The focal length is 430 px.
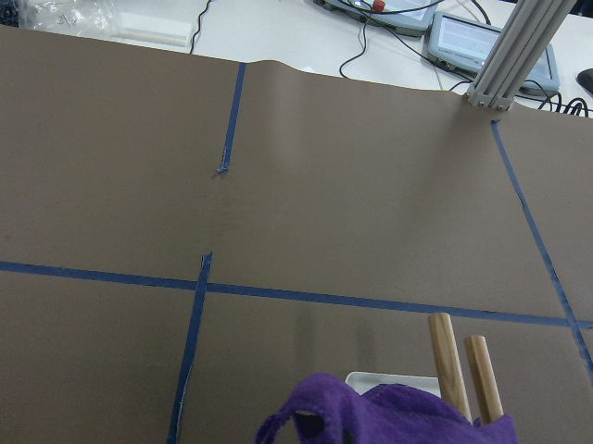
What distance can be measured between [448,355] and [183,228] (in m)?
0.303

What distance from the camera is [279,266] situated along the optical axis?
458 mm

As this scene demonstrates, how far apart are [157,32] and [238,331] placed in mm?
706

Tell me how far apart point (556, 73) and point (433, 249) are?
732 mm

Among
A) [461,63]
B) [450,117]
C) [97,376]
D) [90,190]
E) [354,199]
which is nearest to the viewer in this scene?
[97,376]

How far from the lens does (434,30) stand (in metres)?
1.006

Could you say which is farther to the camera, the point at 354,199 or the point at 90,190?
the point at 354,199

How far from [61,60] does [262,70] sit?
28.6 cm

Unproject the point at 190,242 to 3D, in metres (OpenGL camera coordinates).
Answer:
(-0.113, -0.019, -0.458)

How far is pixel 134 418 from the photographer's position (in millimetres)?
348

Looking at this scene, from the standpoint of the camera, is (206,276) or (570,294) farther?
(570,294)

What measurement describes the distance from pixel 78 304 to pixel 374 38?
876 mm

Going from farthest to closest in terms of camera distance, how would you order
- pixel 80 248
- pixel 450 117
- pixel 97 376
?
pixel 450 117 → pixel 80 248 → pixel 97 376

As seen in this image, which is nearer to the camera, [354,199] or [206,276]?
[206,276]

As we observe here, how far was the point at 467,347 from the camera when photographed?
1.057 feet

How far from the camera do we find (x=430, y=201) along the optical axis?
553mm

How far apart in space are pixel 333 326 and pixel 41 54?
1.833 ft

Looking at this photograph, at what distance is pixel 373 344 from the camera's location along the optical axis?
0.420 m

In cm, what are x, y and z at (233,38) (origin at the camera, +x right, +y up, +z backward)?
(-13.4, 39.1, -90.3)

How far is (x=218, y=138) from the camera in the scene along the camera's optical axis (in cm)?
56.2

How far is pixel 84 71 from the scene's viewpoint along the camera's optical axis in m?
0.602

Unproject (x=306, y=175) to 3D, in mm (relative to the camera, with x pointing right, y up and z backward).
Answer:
(12, 63, -547)

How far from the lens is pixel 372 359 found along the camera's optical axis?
410 mm
